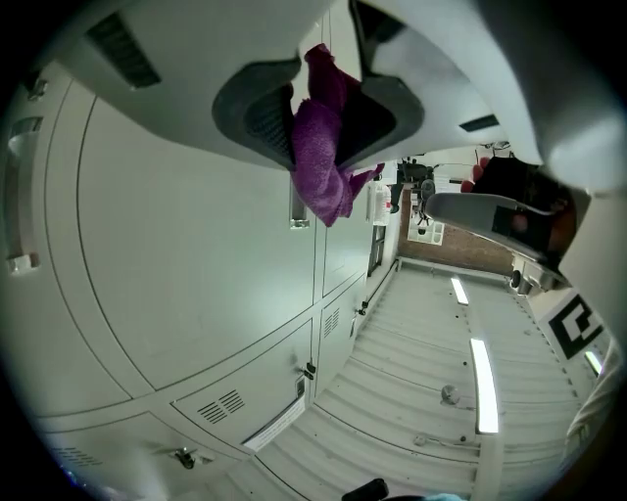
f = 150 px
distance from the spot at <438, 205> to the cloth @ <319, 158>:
11.0 cm
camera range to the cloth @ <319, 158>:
8.2 cm
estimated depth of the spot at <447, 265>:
332.4 cm
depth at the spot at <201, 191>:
10.1 cm
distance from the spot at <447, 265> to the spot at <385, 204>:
371.1 cm
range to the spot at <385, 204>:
140.4 cm
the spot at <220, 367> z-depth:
13.0 cm
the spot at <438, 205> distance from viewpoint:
10.6 cm
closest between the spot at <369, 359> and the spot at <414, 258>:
The spot at <369, 359>
